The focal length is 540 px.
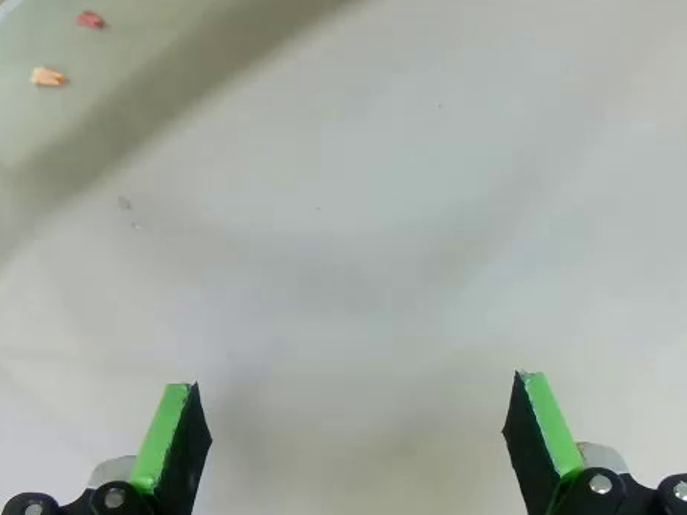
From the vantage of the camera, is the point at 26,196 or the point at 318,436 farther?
the point at 26,196

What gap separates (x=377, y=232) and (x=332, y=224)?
20mm

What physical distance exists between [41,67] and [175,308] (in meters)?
0.167

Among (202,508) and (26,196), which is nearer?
(202,508)

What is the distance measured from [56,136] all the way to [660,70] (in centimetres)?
32.1

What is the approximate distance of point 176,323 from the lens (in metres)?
0.249

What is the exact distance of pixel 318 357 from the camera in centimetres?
24.1

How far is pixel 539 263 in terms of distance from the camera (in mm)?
232

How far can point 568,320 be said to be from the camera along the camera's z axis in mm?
229

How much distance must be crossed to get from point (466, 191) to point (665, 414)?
145 millimetres

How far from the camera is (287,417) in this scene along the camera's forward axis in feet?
0.789

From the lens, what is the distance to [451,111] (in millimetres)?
241

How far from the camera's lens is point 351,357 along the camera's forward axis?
0.239 metres

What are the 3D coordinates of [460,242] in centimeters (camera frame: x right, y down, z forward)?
(5.2, -0.7, 23.7)

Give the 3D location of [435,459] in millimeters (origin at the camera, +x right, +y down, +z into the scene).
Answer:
(41, 91, 232)

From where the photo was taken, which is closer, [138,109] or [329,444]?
[329,444]

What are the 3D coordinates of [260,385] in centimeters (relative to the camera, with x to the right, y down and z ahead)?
(-3.8, 5.9, 24.3)

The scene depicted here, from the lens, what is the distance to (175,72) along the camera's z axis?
0.846ft

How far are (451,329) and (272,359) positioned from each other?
0.082m

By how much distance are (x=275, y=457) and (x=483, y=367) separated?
0.104 meters

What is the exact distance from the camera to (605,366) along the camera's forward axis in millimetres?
226
